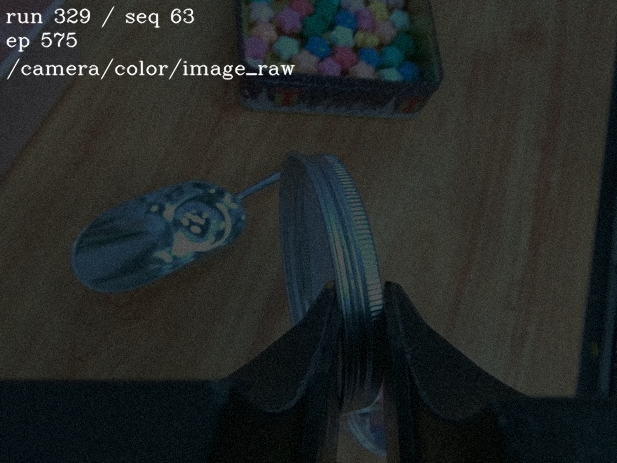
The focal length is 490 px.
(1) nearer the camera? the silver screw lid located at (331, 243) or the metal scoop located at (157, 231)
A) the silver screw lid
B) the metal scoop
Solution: A
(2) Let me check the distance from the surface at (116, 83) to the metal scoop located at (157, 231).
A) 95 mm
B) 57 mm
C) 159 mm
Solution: C
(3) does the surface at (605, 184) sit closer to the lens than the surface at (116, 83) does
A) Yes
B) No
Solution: B
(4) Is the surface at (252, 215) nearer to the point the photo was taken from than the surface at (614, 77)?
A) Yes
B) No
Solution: A
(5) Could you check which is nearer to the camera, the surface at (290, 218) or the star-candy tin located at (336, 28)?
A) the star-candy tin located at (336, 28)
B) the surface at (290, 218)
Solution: B
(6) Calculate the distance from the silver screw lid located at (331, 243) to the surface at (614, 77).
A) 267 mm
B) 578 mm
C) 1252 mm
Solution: B
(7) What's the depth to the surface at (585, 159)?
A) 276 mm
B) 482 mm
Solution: B
